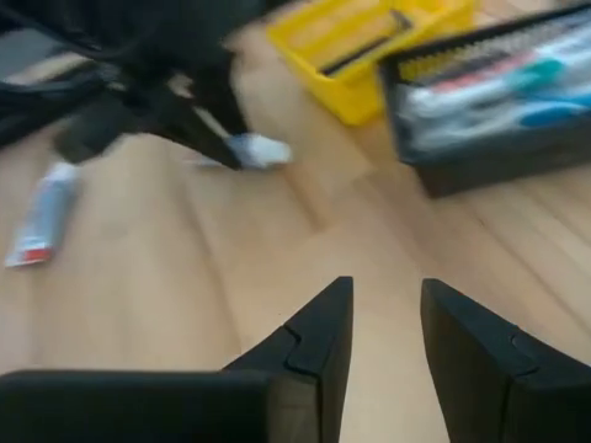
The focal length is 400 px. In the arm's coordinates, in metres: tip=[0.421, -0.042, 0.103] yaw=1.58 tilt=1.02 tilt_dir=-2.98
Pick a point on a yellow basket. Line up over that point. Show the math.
Yellow basket: pixel (333, 26)
Spot straight below the gripper: (433, 396)
Gap right in the image ~ -0.053 m
Gap up in the image ~ 0.315 m
Image right, in the arm's axes = (cos(yaw), sin(yaw)) = (cos(1.58), sin(1.58)) = (-0.009, 1.000)
Image up, in the arm's axes = (-sin(yaw), cos(yaw)) = (-1.000, -0.009)
Move = gap right * image right + gap up * image up = -0.053 * (-0.009, 1.000) + 0.315 * (-1.000, -0.009) = (-0.315, -0.056) m
Target = tip + move = (0.421, -0.042) + (-0.315, -0.056) = (0.106, -0.098) m
Distance to move = sqrt((-0.315)**2 + (-0.056)**2) = 0.320 m
Lined up already (within 0.02 m)? 0.320 >= 0.02, so no
